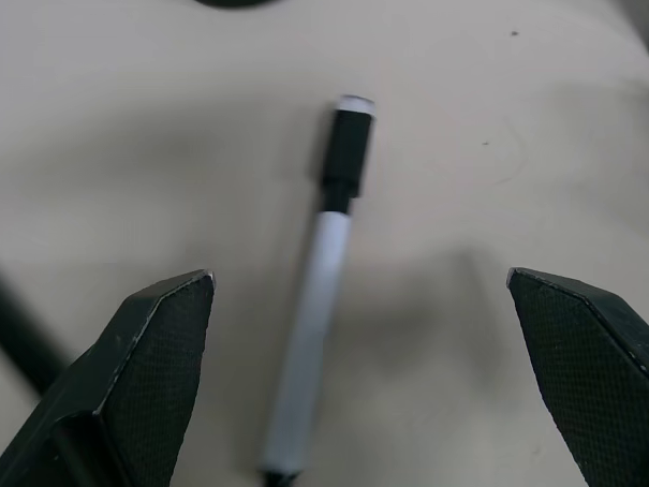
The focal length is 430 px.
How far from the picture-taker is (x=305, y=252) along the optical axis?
4.71 inches

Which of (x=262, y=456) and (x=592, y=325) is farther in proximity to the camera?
(x=262, y=456)

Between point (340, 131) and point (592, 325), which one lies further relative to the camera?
point (340, 131)

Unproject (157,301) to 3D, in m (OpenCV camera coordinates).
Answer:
(-0.029, 0.010, 0.072)

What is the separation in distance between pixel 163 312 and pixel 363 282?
58 mm

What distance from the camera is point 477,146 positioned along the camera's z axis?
0.434ft

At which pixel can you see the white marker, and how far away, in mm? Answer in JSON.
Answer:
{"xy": [321, 269], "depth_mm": 114}

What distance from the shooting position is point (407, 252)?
4.70 inches

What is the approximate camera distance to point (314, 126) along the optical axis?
132mm

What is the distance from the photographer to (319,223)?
0.389ft

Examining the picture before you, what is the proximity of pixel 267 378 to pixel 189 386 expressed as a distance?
2.8 centimetres

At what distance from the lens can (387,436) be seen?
10.1 cm

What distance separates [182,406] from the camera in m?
0.079

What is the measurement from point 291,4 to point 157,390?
0.446ft

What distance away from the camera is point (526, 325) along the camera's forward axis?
9.6 centimetres

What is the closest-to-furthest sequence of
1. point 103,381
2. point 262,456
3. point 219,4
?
1. point 103,381
2. point 262,456
3. point 219,4

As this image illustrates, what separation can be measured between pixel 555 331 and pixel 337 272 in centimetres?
5.4

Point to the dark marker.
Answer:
(13, 323)

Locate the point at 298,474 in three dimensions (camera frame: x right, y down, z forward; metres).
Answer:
(-0.006, 0.055, 0.098)
